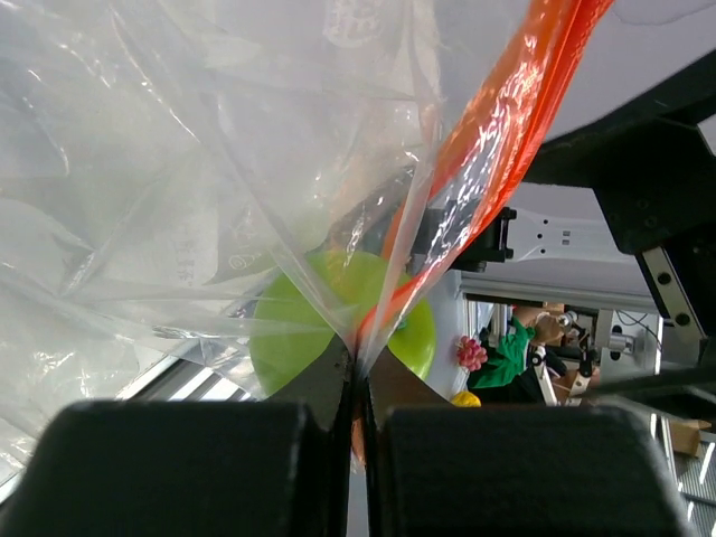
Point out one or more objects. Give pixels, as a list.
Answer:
- red-orange zipper [505,121]

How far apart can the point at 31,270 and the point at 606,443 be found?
0.253 meters

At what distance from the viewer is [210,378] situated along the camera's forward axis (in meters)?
0.323

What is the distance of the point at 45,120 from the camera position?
20.7 centimetres

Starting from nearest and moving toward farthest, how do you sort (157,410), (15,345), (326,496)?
(157,410) → (326,496) → (15,345)

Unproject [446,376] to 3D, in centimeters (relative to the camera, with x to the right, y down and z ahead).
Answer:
(18.2, 22.7, 89.4)

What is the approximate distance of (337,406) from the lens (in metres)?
0.076

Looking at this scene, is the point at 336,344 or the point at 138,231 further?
the point at 138,231

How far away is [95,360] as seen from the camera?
24.6 cm

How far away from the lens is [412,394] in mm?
83

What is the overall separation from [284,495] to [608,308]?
91.8 cm

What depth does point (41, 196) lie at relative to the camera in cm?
20.9

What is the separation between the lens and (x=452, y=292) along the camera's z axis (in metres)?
0.879

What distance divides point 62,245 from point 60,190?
28mm

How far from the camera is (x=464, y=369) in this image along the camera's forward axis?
3.337 feet

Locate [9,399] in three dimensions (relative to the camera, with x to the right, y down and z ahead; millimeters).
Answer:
(-169, 65, 207)

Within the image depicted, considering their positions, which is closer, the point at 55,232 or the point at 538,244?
the point at 55,232

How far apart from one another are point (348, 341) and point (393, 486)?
0.082 metres
